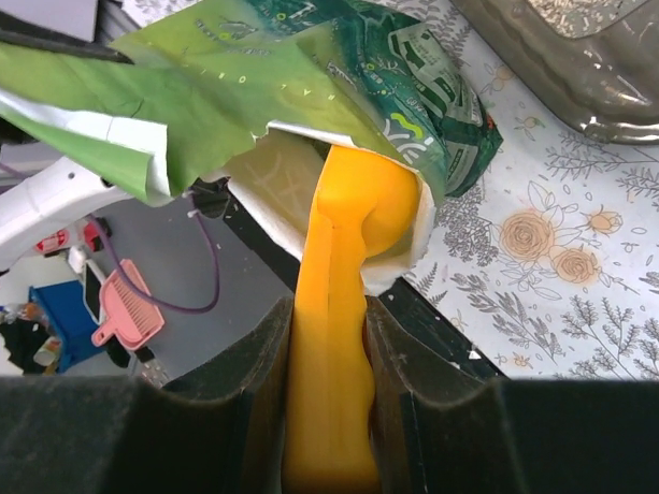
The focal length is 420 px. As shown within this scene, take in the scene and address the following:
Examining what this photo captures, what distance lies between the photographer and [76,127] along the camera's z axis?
0.158m

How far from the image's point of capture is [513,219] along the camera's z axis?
0.339 m

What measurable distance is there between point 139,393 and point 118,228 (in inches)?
32.00

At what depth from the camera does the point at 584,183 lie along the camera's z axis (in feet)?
0.995

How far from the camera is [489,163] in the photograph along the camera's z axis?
0.340 meters

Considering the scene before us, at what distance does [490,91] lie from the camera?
0.328 metres

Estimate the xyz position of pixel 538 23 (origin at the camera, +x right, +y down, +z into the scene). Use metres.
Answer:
(0.110, -0.118, 0.220)

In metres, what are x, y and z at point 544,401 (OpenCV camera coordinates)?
(0.017, 0.012, 0.033)

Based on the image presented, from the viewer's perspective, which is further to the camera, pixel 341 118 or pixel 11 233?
pixel 11 233

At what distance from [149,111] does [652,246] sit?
12.67 inches

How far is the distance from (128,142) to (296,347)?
0.101 meters

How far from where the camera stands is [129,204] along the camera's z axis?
71.7 centimetres

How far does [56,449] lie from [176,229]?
0.651 metres

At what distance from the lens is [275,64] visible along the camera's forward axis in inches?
8.03

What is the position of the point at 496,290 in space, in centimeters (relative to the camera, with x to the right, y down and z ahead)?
(14.4, 3.8, 36.1)

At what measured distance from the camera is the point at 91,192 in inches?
16.94

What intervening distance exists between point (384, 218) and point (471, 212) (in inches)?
8.11

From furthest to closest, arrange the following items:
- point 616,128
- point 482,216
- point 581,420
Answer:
point 482,216
point 616,128
point 581,420

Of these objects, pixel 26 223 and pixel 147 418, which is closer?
pixel 147 418

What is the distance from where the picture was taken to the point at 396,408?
0.220 ft

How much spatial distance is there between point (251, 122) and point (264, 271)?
0.367 m

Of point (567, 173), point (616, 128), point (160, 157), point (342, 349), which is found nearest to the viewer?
point (342, 349)

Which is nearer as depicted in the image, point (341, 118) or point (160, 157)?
point (160, 157)
